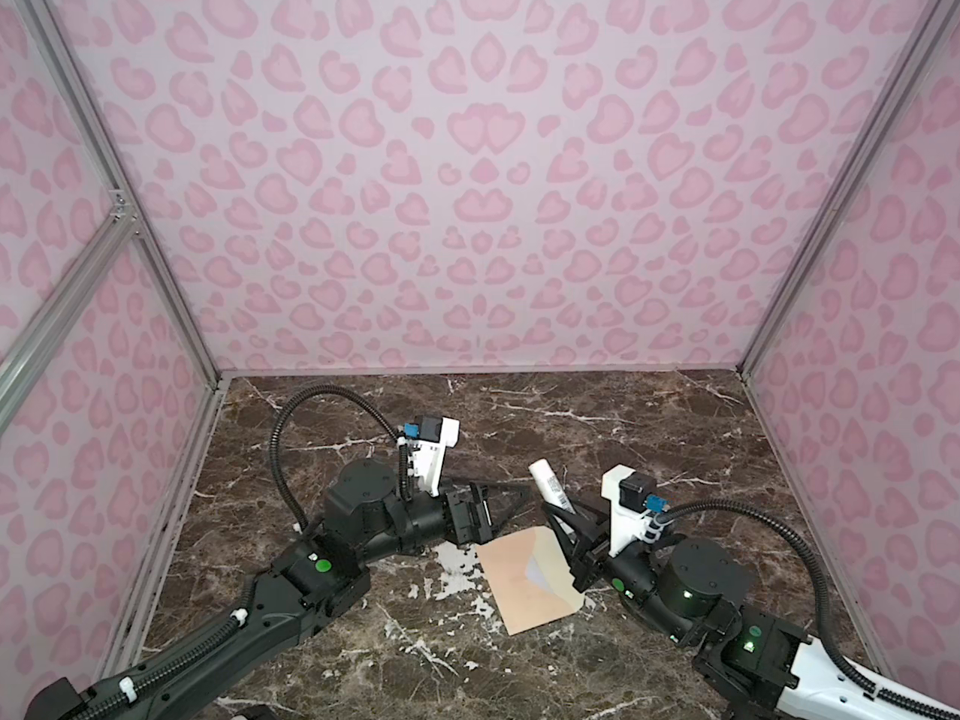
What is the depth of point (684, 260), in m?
1.07
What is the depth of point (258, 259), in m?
1.06
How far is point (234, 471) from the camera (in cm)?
107.3
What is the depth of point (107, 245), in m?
0.87
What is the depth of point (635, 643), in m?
0.86
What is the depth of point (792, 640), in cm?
53.3
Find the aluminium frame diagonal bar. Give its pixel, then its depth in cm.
(99, 254), 85.4 cm
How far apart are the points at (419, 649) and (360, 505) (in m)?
0.42
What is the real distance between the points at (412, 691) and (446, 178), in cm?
81.6
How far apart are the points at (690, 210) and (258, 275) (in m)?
0.81
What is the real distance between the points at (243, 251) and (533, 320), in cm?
58.2
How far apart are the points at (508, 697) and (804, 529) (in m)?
0.60
